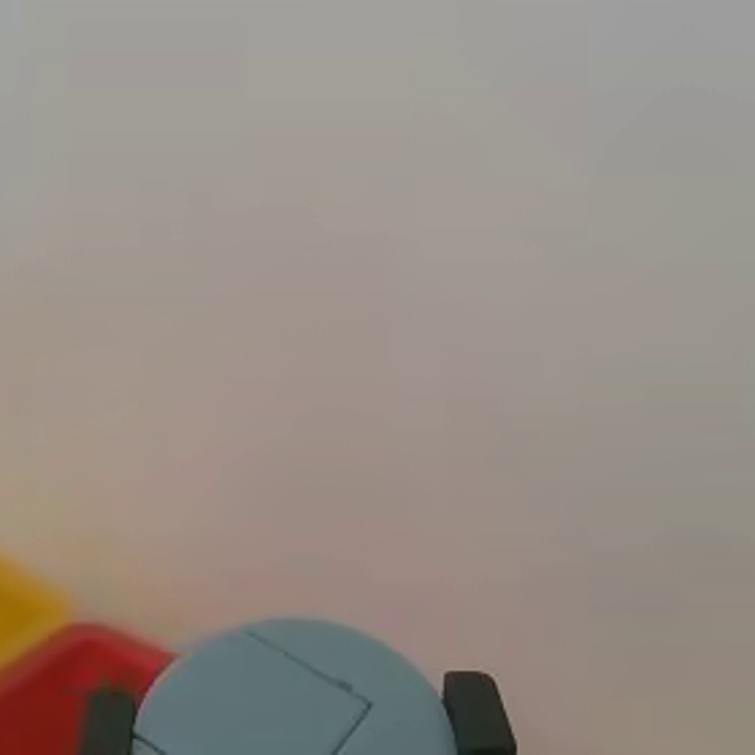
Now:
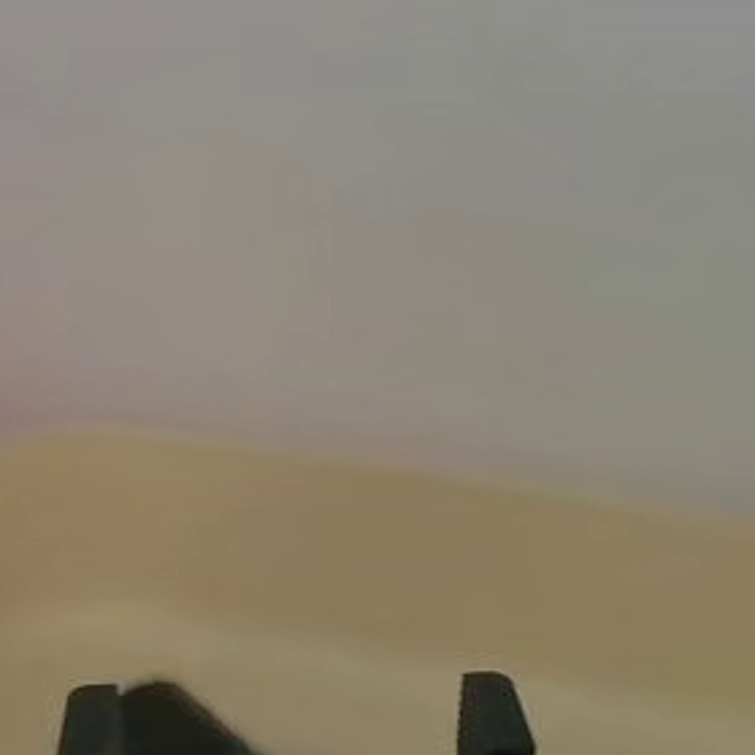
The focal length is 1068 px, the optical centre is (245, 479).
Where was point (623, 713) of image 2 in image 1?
out of view
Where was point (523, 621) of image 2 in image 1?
out of view
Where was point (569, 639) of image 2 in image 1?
out of view
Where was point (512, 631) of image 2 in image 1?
out of view
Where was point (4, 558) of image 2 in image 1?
out of view
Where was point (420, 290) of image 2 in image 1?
out of view
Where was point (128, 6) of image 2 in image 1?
out of view
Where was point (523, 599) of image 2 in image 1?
out of view
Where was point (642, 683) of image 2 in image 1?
out of view
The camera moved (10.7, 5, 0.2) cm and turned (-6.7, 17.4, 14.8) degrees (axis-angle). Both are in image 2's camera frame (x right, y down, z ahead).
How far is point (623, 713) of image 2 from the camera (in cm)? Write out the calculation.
In image 1: out of view, so can't triangulate
Depth ≈ 35.2 cm
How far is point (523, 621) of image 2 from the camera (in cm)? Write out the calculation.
In image 1: out of view, so can't triangulate
Depth ≈ 34.6 cm
